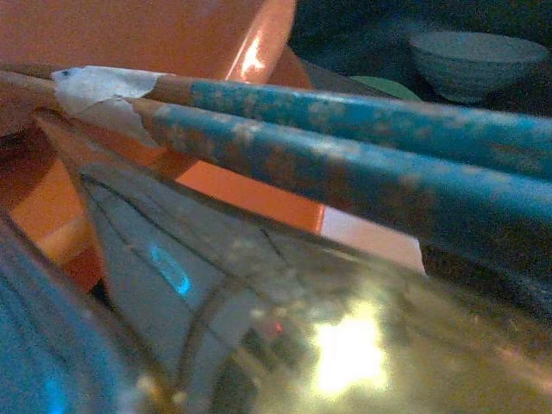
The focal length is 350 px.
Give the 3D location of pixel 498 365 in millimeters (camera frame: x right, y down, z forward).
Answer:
(29, 21, 46)

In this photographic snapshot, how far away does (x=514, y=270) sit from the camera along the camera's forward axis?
0.133ft

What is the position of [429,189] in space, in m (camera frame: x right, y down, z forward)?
(0.019, -0.002, 0.043)

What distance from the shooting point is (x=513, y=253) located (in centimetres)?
3.9

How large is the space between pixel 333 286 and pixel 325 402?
1.5cm

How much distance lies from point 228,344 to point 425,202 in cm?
3.5

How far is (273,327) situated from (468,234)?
29mm

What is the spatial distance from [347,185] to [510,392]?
0.034 m

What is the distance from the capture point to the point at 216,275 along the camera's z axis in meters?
0.053

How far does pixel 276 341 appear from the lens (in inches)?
1.97

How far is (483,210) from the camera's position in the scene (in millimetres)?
40

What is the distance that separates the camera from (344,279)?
0.051 metres

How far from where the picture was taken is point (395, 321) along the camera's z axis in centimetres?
4.7

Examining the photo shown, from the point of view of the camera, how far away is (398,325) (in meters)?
0.047

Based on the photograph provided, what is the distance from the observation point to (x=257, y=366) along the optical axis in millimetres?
50

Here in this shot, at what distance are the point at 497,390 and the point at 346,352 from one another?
19 millimetres

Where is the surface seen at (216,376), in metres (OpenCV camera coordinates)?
(-0.009, 0.025, 0.051)
